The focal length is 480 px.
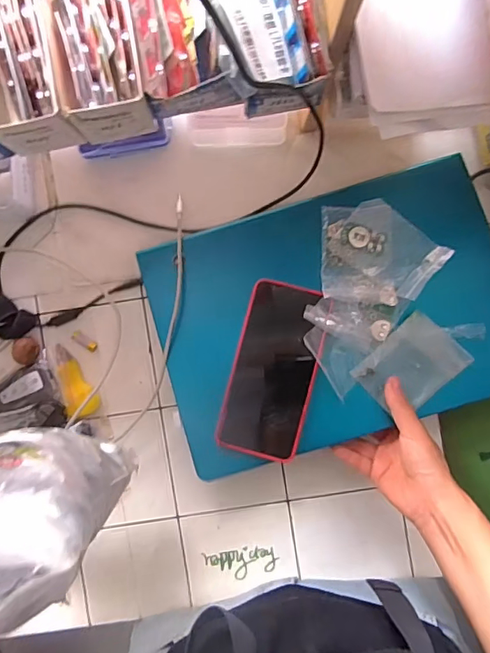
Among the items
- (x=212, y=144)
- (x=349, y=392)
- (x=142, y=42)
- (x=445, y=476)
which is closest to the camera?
(x=142, y=42)

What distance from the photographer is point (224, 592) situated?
1.711 feet

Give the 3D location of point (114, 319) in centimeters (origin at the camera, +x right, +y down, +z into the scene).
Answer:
(-13.6, -0.8, 50.1)

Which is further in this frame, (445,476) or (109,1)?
(445,476)

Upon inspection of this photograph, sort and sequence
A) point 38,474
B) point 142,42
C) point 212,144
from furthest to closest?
1. point 212,144
2. point 142,42
3. point 38,474

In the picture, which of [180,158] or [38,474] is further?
[180,158]

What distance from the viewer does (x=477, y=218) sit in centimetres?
47.3

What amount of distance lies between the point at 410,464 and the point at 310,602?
0.463 ft

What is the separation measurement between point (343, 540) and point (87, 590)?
284 millimetres

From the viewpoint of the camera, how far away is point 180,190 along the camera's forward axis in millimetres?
504

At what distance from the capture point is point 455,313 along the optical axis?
49.0cm

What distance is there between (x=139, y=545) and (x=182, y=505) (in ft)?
0.212

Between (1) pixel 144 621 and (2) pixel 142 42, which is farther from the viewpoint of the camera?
(1) pixel 144 621

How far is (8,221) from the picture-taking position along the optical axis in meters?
0.501

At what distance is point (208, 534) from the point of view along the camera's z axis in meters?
0.522

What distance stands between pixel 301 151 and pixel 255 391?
51.7 centimetres

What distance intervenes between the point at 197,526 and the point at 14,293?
32.1 centimetres

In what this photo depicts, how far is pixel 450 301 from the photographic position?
0.493 m

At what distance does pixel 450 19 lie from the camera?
35.8 centimetres

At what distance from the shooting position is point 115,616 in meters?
0.523

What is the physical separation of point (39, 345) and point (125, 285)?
11.4 centimetres

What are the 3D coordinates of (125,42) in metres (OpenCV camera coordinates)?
(-0.086, -0.203, 0.345)

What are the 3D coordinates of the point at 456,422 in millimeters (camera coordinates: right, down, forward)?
(226, 103, 514)
